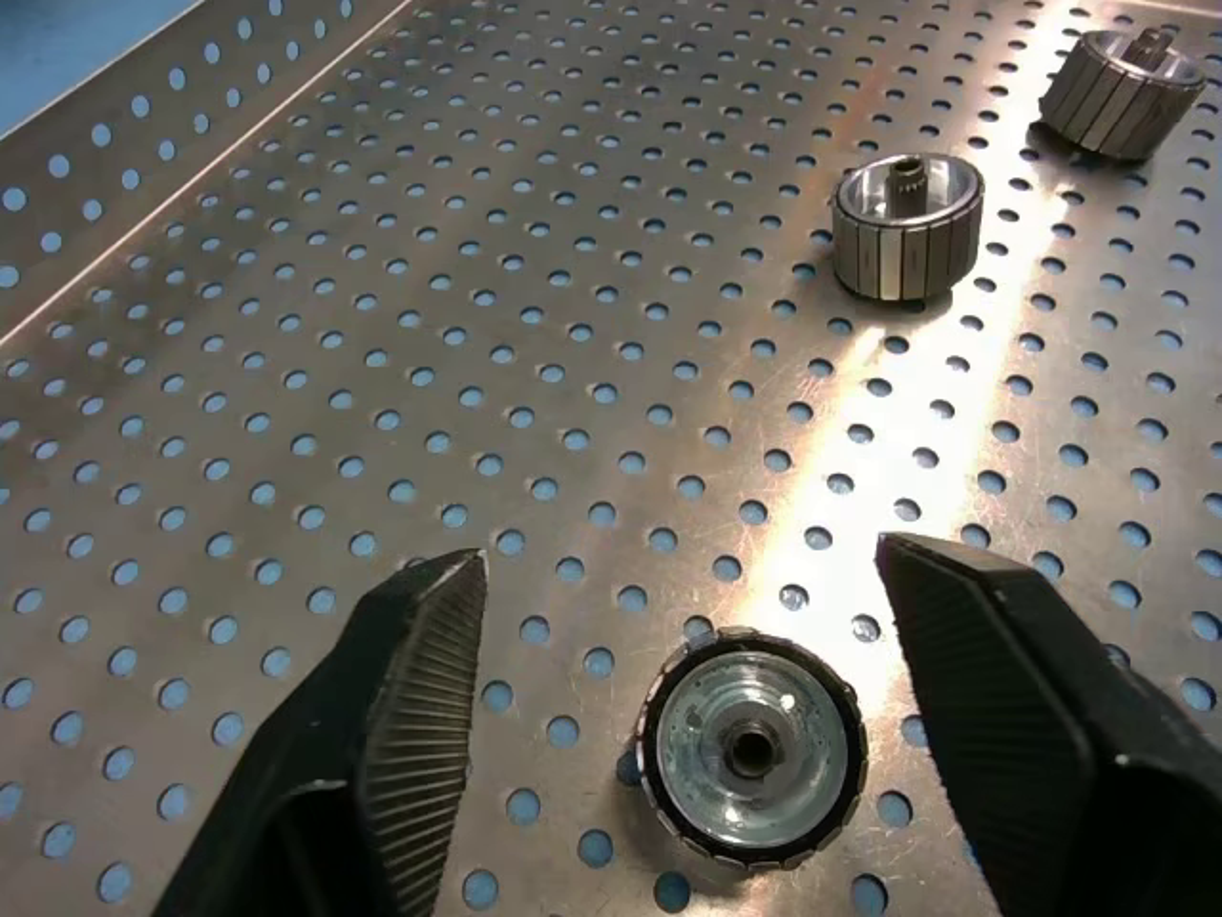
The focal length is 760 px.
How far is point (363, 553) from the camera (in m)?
0.181
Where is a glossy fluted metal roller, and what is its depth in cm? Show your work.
Location: (1121, 90)
Edge pixels: (1069, 53), (1174, 123)
Apparent size = √((1174 - 1069)² + (123 - 53)²) = 126 px
True size ≈ 3.7 cm
Depth = focal length · true size / apparent size = 760 · 3.7 / 126 = 22.3 cm
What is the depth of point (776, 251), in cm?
22.3
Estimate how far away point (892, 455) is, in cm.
18.6
